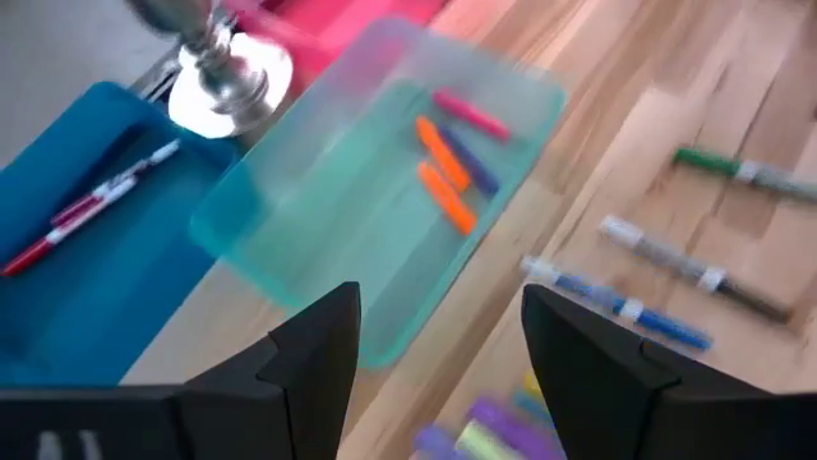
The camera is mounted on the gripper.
[request] Relative to the gripper, which way, right or left in the camera view, is the green marker at (753, 173)'s sideways misalignment?
[reply] right
[request] A vertical partition drawn in the image halfway between the orange marker at (441, 191) and the red marker at (38, 249) splits the picture in two. Which part holds the red marker at (38, 249): left or right?
[reply] left
[request] Compared with the green marker at (753, 173), which side edge of the frame is the orange marker at (441, 191) farther from, right or left?
[reply] right
[request] Scanning the photo from top to bottom, do you reach the green marker at (753, 173) after the red marker at (38, 249)?
[reply] no
[request] If this photo were flipped top-to-bottom, which side of the purple marker at (520, 436) would the red marker at (38, 249) be on: right or left?
[reply] left
